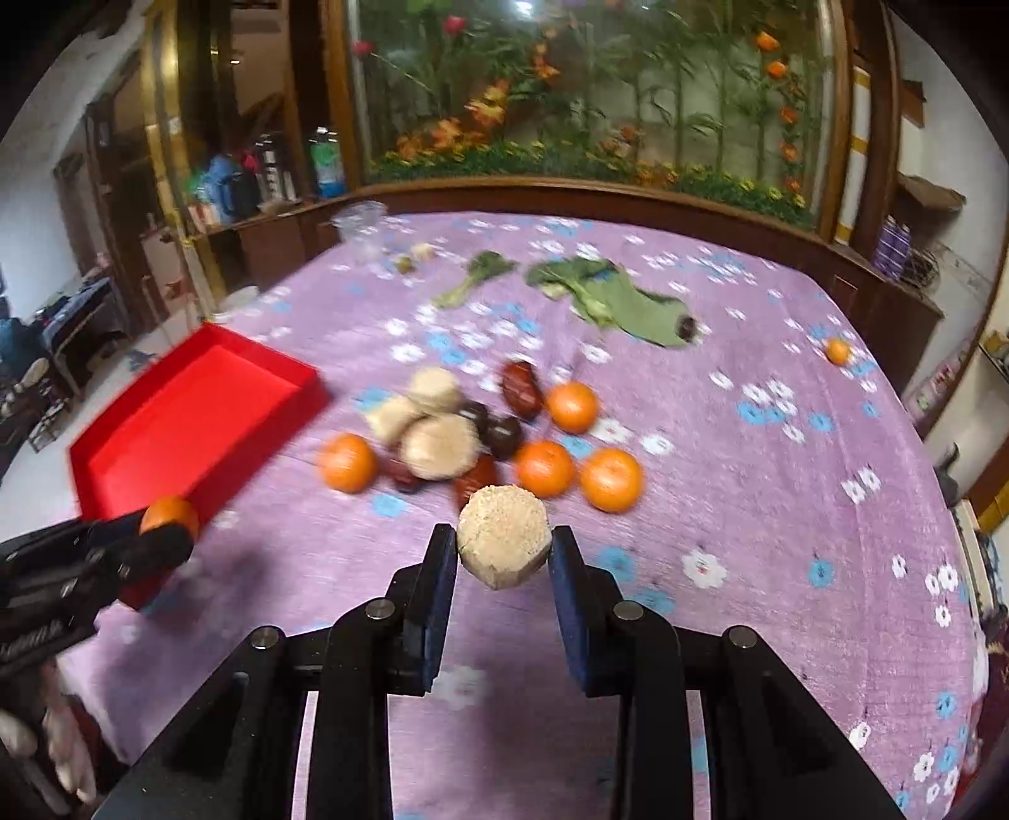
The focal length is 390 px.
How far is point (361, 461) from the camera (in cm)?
21.6
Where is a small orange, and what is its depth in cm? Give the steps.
Position in the image: (611, 474)
Endpoints: (612, 448), (612, 513)
Apparent size = 513 − 448 = 65 px
Physical size ≈ 3.6 cm
Depth = focal length × physical size ÷ apparent size = 390 × 3.6 ÷ 65 = 21.6 cm
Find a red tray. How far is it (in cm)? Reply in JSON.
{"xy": [190, 431], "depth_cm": 27.5}
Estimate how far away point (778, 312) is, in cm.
38.9
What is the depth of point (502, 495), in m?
0.122
